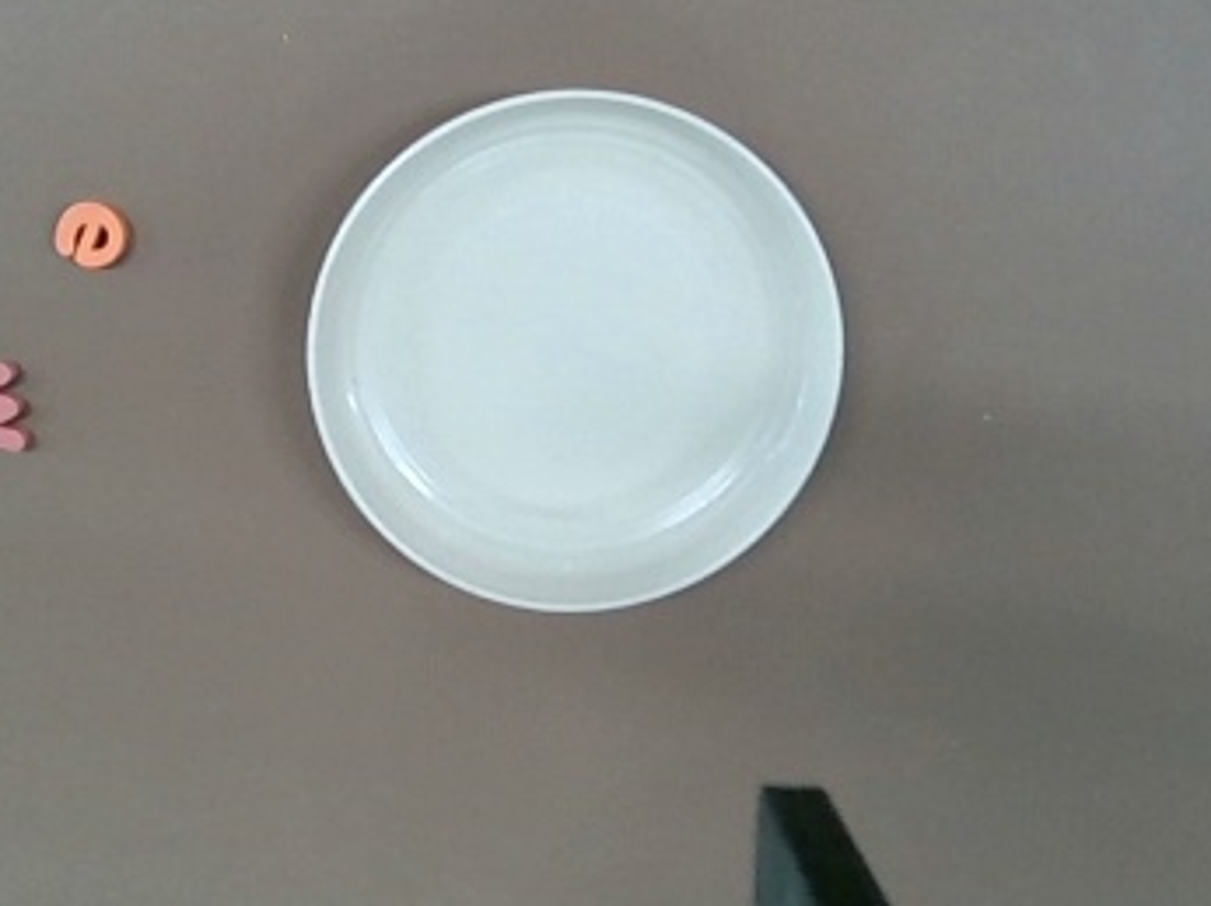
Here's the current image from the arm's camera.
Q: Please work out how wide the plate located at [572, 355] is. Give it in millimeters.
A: about 198 mm
